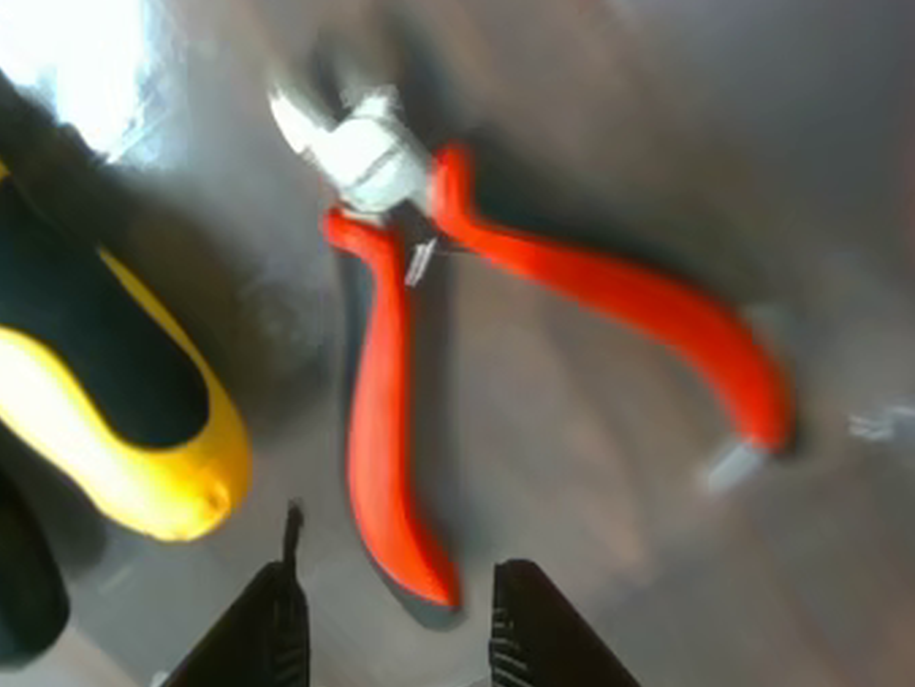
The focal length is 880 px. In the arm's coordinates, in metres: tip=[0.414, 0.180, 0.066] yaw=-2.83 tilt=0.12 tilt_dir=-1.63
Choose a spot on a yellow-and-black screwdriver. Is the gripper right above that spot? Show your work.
Yellow-and-black screwdriver: at (69, 351)
Spot straight below the gripper: (381, 392)
Gap right in the image ≈ -0.048 m
Gap up in the image ≈ 0.013 m
Image right, in the arm's axes = (cos(yaw), sin(yaw)) = (cos(-2.83), sin(-2.83)) = (-0.952, -0.307)
Image up, in the arm's axes = (-sin(yaw), cos(yaw)) = (0.307, -0.952)
Move = gap right * image right + gap up * image up = -0.048 * (-0.952, -0.307) + 0.013 * (0.307, -0.952) = (0.050, 0.002) m
Goal = tip + move = (0.414, 0.180) + (0.050, 0.002) = (0.464, 0.182) m
Distance to move = sqrt(0.050^2 + 0.002^2) = 0.050 m
Lined up (within 0.02 m)? 0.050 >= 0.02, so no
